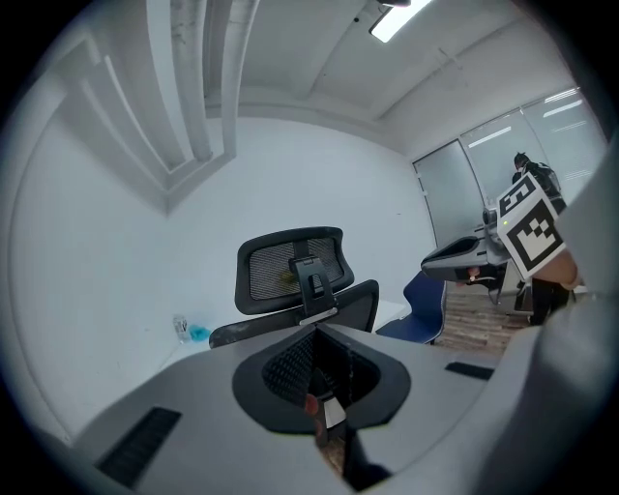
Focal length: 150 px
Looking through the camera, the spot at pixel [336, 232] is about 36.9cm away.
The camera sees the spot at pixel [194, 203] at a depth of 78.9cm.
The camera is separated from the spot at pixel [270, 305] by 31.3cm.
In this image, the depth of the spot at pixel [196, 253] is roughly 76.6cm.
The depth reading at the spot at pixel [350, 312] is 38.0cm.
